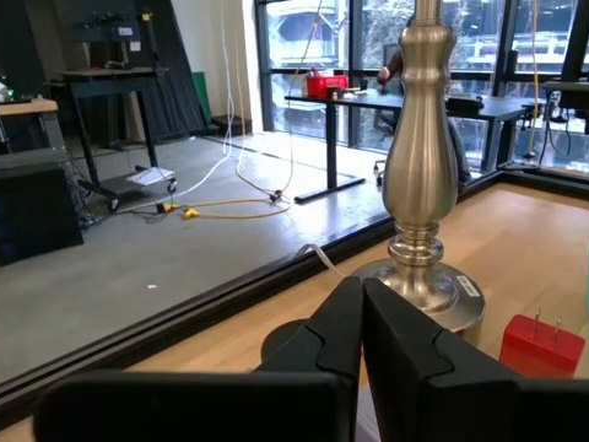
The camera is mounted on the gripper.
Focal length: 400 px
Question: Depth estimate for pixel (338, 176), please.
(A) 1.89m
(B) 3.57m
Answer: B

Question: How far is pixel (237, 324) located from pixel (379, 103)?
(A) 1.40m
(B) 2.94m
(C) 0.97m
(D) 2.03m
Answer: D

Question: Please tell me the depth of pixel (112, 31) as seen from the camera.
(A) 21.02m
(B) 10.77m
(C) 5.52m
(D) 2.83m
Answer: D

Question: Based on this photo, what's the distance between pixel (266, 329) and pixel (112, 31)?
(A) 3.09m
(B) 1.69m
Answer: A

